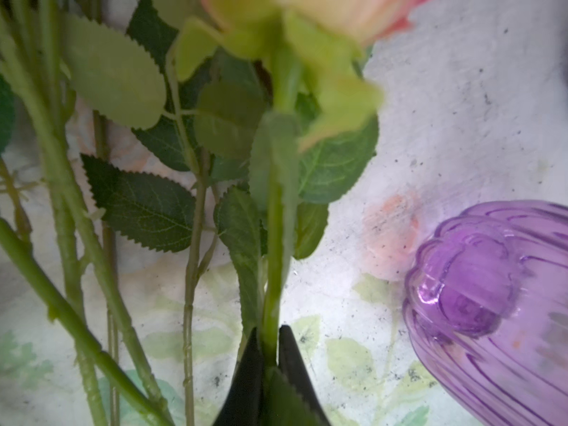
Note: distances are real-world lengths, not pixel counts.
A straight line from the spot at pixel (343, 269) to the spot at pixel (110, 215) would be 11.7 centimeters long.
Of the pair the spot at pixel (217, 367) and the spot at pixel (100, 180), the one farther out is the spot at pixel (217, 367).
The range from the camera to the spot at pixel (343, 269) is 13.7 centimeters.
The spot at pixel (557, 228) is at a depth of 10.0 centimeters.
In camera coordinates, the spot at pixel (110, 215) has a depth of 9.5 centimeters.
